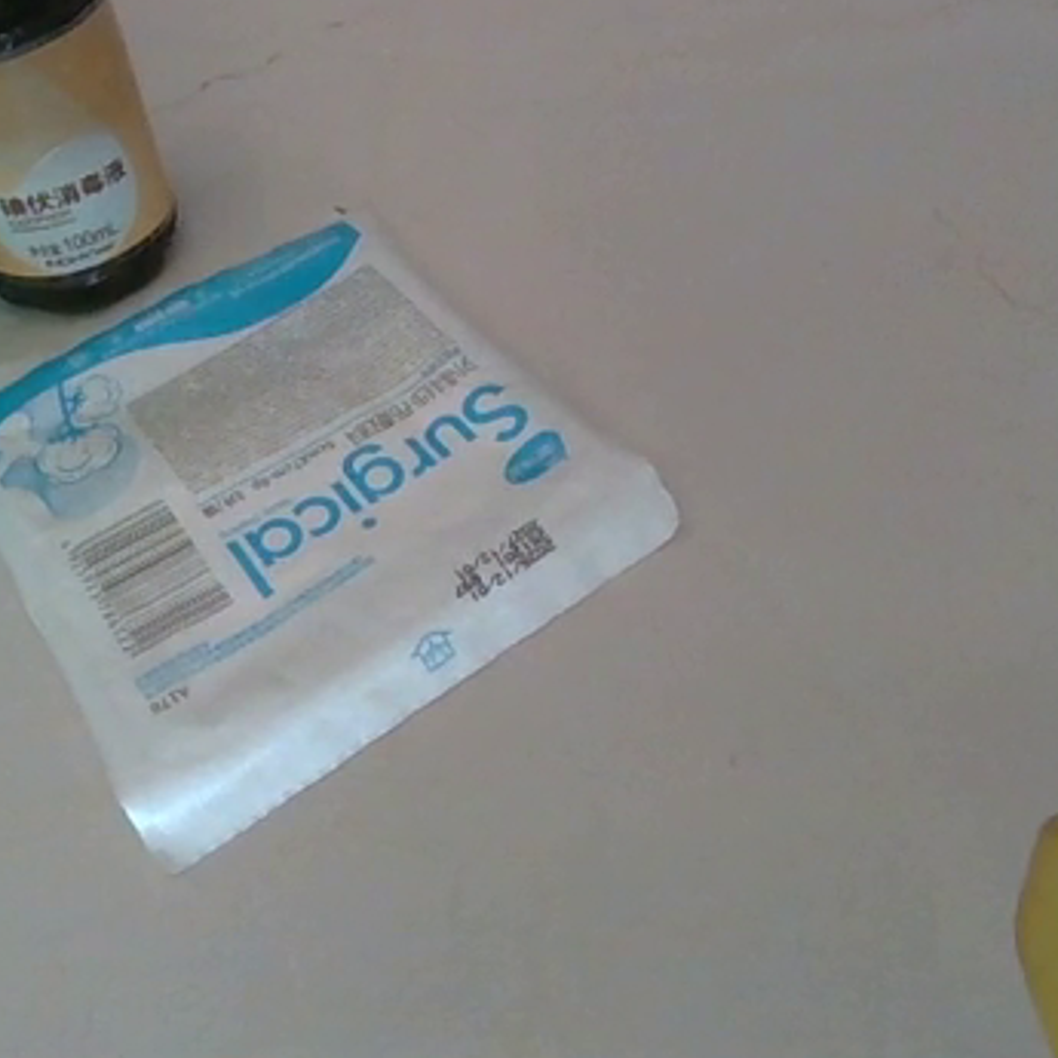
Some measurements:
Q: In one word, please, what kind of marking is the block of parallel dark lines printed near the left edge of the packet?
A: Barcode
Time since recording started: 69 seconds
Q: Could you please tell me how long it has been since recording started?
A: 69 seconds
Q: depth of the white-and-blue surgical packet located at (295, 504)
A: 8.1 inches
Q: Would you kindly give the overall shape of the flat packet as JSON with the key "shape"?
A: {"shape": "rectangular"}
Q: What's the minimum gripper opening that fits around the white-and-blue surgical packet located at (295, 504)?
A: 3.7 inches
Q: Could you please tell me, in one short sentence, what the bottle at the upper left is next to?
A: The bottle is next to a flat white and blue packet.
